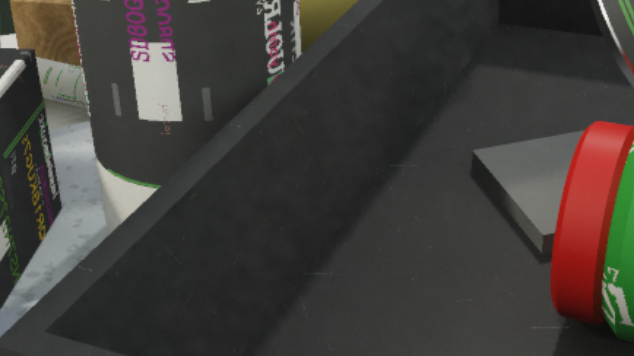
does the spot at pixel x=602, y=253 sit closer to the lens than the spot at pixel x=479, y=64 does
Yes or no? Yes.
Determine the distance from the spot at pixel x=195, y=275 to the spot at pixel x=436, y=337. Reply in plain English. approx 8.7 cm
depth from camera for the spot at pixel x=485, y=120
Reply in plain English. Somewhere near 50.0 cm.
